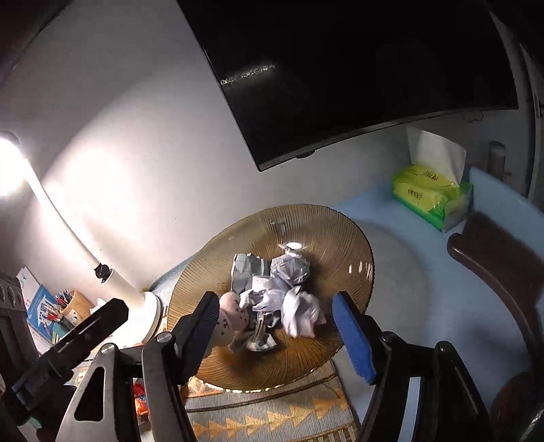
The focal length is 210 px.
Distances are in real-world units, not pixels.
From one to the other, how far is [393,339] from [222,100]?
0.36 meters

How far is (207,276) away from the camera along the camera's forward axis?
328 mm

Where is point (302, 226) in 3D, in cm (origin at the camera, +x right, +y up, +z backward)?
(4.1, 2.1, -31.1)

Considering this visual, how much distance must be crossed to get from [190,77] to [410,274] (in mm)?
438

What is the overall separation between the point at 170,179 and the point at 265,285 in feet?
0.81

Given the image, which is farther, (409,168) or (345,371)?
(409,168)

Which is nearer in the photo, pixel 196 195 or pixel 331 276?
pixel 331 276

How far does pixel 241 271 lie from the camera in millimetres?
288

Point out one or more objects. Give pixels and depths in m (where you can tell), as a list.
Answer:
- brown ribbed glass bowl (340, 231)
- pen cup (73, 303)
- green tissue pack (428, 194): 0.260 m
- three-part plush toy (228, 316): 0.235 m
- white paper ball (303, 316): 0.196 m
- dark monitor (340, 68): 0.177 m

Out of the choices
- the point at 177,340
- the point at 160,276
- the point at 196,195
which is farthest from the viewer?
the point at 160,276

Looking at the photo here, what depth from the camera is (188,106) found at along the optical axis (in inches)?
10.33

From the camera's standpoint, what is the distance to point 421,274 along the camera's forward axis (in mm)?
229

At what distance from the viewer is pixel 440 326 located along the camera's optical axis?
16.9cm

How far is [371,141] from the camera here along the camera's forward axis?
0.35m

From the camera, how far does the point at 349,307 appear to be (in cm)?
9.7

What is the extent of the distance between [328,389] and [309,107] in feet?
1.03

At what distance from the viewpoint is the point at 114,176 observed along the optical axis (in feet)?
0.95

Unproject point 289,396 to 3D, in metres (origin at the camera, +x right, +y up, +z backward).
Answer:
(0.016, -0.171, -0.184)
